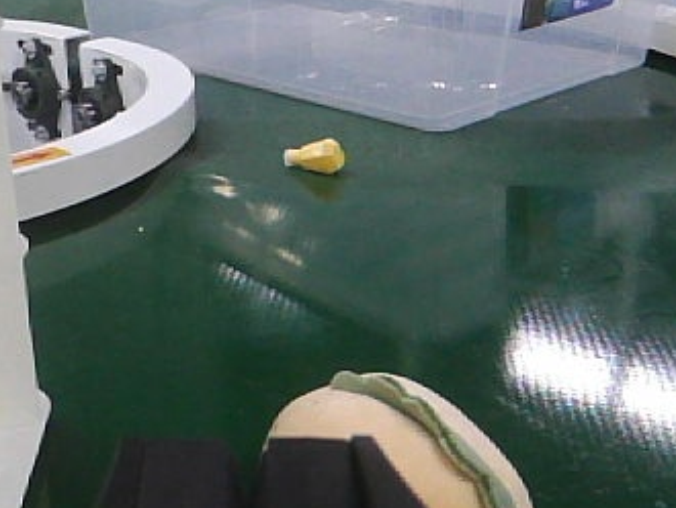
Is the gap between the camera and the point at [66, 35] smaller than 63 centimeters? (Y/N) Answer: N.
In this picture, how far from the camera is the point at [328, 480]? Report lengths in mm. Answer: The point at [328, 480] sits about 106 millimeters away.
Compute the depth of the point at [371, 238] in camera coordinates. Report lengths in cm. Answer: That's 65.3 centimeters.
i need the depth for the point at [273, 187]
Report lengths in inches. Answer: Around 29.1 inches.
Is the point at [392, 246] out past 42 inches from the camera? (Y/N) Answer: N.
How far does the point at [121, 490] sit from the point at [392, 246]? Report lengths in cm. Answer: ~54.1 centimeters
